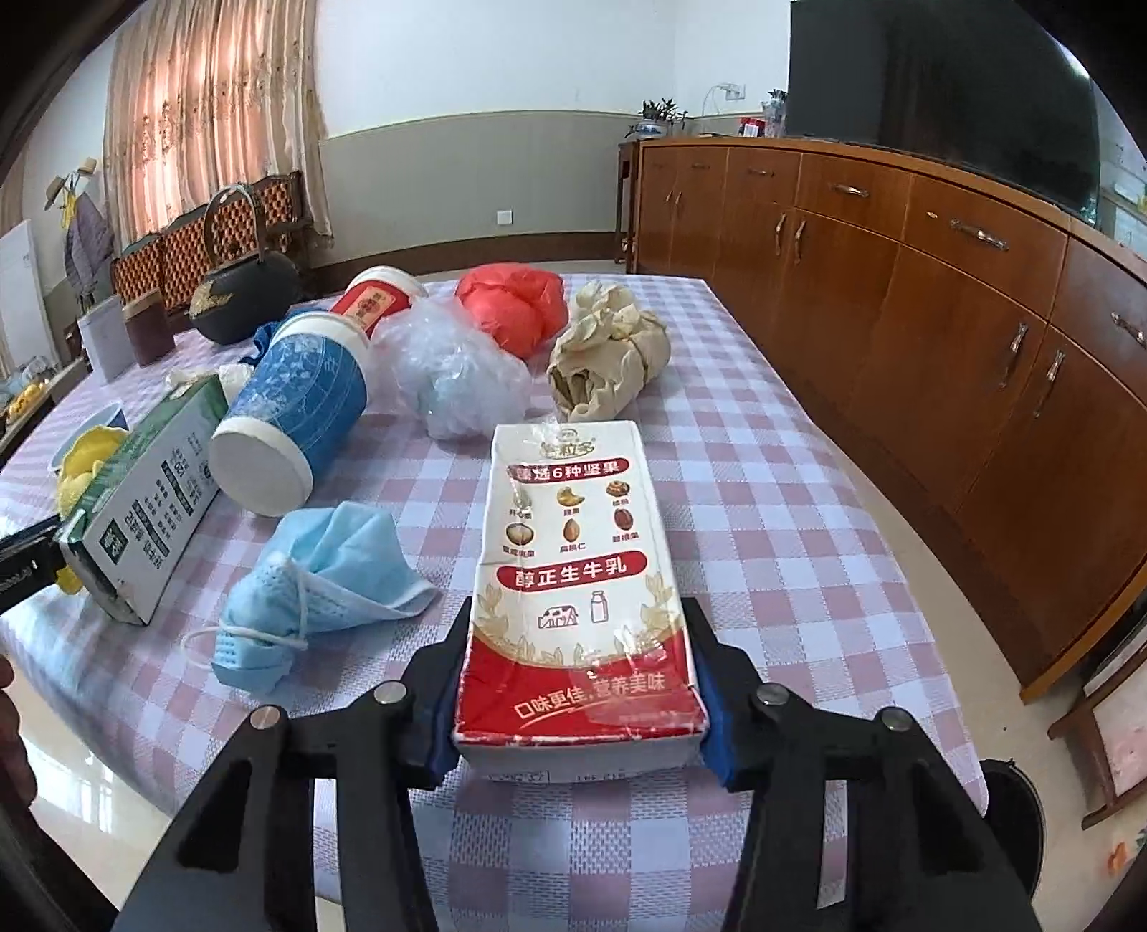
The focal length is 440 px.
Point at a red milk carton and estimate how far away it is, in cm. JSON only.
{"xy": [581, 566], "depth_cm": 11.0}
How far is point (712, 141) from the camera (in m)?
1.115
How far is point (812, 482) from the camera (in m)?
0.183
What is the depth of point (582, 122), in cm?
181.9
